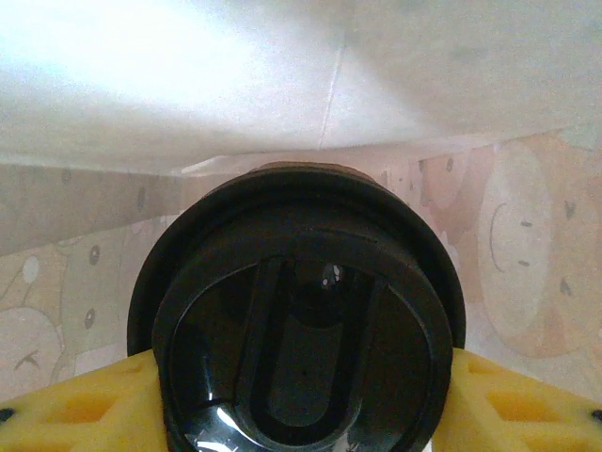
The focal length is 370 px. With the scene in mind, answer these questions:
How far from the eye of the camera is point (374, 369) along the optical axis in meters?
0.082

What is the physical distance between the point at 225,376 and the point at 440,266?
0.189ft

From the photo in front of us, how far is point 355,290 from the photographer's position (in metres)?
0.080

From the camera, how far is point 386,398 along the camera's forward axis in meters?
0.082

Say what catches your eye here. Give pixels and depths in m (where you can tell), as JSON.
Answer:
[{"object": "white paper bag", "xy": [235, 94]}, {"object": "takeout coffee", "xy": [301, 330], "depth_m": 0.080}]

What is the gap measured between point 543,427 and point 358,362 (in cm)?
3.4

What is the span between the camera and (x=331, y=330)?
0.080m

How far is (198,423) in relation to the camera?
81mm

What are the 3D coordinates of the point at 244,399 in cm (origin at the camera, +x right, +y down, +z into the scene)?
(-1.2, 3.7, 7.9)

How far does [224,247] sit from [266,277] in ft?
0.035

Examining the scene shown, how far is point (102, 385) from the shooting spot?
7.2 centimetres

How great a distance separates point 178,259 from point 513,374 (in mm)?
79

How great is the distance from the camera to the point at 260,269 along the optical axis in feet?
0.251

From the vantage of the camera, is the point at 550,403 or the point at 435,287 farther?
the point at 435,287

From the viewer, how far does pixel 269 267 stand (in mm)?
76

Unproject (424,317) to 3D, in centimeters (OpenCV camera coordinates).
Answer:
(2.6, 1.9, 7.9)
